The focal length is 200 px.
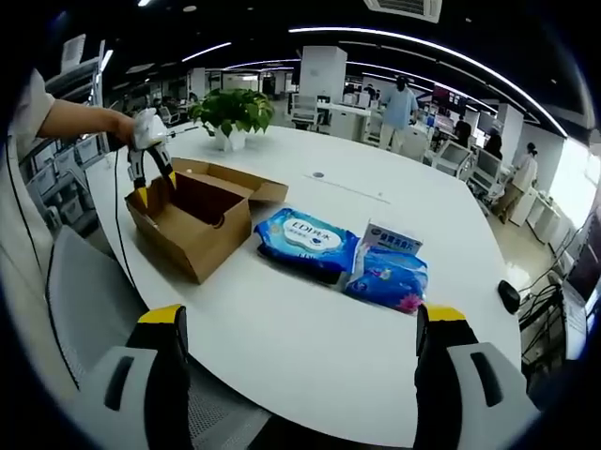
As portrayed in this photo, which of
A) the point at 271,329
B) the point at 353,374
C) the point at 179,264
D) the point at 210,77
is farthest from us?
the point at 210,77

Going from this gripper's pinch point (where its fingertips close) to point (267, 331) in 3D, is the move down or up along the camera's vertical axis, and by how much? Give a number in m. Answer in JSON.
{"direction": "down", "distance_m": 0.101}

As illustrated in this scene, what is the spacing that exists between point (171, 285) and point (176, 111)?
5955 millimetres

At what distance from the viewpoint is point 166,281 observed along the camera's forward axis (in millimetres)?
286

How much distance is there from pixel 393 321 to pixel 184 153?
1023mm

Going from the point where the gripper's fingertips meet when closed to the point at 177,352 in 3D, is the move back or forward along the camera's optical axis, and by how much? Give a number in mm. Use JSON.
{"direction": "back", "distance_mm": 68}

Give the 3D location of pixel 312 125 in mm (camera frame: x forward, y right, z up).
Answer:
(3171, 186, 1692)

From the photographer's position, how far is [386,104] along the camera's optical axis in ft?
7.089

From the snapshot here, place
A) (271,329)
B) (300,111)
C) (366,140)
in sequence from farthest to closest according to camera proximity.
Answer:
(300,111), (366,140), (271,329)

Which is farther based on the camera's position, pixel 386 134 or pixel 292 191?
pixel 386 134

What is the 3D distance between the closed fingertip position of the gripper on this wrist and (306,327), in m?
0.164

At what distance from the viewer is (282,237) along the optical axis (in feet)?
1.140

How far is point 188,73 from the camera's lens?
13.495 feet

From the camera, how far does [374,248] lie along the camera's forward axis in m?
0.313

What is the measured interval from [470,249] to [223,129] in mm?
920

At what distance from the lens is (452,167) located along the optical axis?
1.802m

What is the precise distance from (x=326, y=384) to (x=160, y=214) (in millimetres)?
522

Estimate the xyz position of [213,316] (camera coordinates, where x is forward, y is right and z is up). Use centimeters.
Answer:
(25.5, -13.4, -14.4)

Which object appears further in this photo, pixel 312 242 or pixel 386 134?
pixel 386 134

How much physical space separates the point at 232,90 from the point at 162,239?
2.152 feet

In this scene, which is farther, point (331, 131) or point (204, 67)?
point (204, 67)

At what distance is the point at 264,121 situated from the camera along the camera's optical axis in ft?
2.466

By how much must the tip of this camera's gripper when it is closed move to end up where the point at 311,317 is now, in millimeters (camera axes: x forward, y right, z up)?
(145, 3, -88)

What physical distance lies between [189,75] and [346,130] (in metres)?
5.419

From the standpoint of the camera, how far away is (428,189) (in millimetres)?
656

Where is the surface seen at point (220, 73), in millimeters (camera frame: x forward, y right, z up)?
(4676, -2635, 4813)

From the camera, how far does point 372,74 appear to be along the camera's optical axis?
14.335 ft
